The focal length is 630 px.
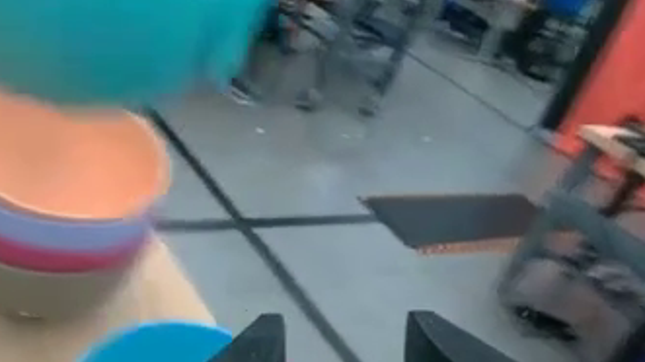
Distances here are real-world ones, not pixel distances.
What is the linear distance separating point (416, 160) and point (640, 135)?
4.833 feet

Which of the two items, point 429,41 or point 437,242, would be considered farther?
point 429,41

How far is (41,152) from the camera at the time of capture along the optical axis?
455mm

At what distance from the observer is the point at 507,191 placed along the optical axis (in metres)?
4.058

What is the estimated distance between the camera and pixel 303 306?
2267 millimetres

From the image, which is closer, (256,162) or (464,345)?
(464,345)

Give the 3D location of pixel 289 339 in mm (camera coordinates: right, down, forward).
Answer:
(-112, 533, 2079)

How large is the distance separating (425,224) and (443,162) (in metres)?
0.987

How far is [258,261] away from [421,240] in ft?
3.163

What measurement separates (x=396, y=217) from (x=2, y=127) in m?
2.812

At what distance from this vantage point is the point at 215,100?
3.700 meters

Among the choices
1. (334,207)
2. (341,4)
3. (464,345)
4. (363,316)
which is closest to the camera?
(464,345)

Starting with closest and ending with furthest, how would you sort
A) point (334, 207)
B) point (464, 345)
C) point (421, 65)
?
point (464, 345) → point (334, 207) → point (421, 65)

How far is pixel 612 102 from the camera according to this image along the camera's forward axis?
512.9 centimetres

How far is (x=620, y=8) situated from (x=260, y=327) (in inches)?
222.76

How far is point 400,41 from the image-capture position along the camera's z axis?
182.86 inches

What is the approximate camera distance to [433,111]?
502.1cm

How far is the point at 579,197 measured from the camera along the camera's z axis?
270.1 centimetres

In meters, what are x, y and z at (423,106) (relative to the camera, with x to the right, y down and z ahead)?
(0.777, -0.572, 5.042)

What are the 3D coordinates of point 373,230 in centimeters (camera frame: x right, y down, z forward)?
(23.3, 23.7, 297.8)

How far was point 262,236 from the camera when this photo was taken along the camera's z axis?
2586mm

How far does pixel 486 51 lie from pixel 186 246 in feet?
16.533
